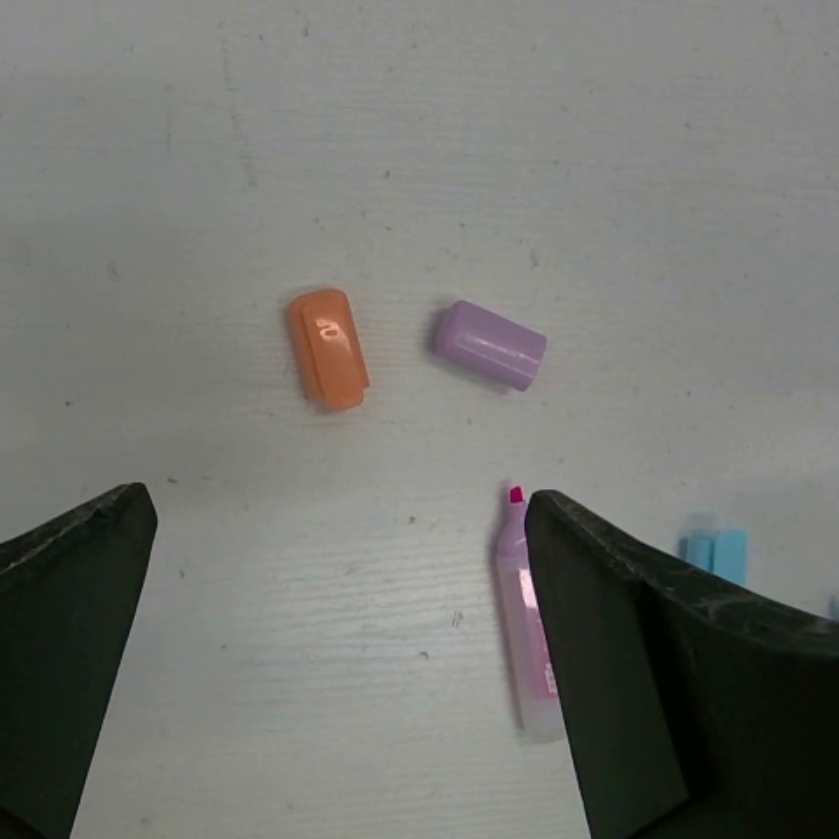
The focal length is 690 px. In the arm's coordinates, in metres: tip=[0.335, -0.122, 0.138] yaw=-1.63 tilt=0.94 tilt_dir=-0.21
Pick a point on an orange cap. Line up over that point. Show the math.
Orange cap: at (322, 322)
Going straight down, the gripper lands at: (289, 480)
Offset right in the picture ≈ 0.011 m
Offset up in the picture ≈ 0.059 m
Picture right, in the arm's axes = (cos(yaw), sin(yaw)) = (cos(-1.63), sin(-1.63)) = (-0.059, -0.998)
Picture up, in the arm's axes = (-sin(yaw), cos(yaw)) = (0.998, -0.059)
Move = offset right × picture right + offset up × picture up = 0.011 × (-0.059, -0.998) + 0.059 × (0.998, -0.059) = (0.058, -0.014) m
New position = tip + move = (0.335, -0.122) + (0.058, -0.014) = (0.393, -0.136) m
Length of the move = √(0.058² + (-0.014)²) = 0.060 m
Lined up to begin with (within 0.02 m)? 0.060 ≥ 0.02, so no
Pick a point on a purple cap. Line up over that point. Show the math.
Purple cap: at (476, 339)
Going straight down, the gripper lands at: (289, 480)
Offset right in the picture ≈ 0.070 m
Offset up in the picture ≈ 0.053 m
Picture right, in the arm's axes = (cos(yaw), sin(yaw)) = (cos(-1.63), sin(-1.63)) = (-0.059, -0.998)
Picture up, in the arm's axes = (-sin(yaw), cos(yaw)) = (0.998, -0.059)
Move = offset right × picture right + offset up × picture up = 0.070 × (-0.059, -0.998) + 0.053 × (0.998, -0.059) = (0.049, -0.073) m
New position = tip + move = (0.335, -0.122) + (0.049, -0.073) = (0.384, -0.195) m
Length of the move = √(0.049² + (-0.073)²) = 0.088 m
Lined up to begin with (within 0.02 m)? 0.088 ≥ 0.02, so no
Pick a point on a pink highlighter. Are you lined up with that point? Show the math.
Pink highlighter: at (539, 700)
Going straight down, the gripper lands at: (289, 480)
Offset right in the picture ≈ 0.100 m
Offset up in the picture ≈ -0.088 m
Picture right, in the arm's axes = (cos(yaw), sin(yaw)) = (cos(-1.63), sin(-1.63)) = (-0.059, -0.998)
Picture up, in the arm's axes = (-sin(yaw), cos(yaw)) = (0.998, -0.059)
Move = offset right × picture right + offset up × picture up = 0.100 × (-0.059, -0.998) + (-0.088) × (0.998, -0.059) = (-0.094, -0.095) m
New position = tip + move = (0.335, -0.122) + (-0.094, -0.095) = (0.241, -0.217) m
Length of the move = √((-0.094)² + (-0.095)²) = 0.134 m
Lined up (within 0.02 m)? 0.134 ≥ 0.02, so no
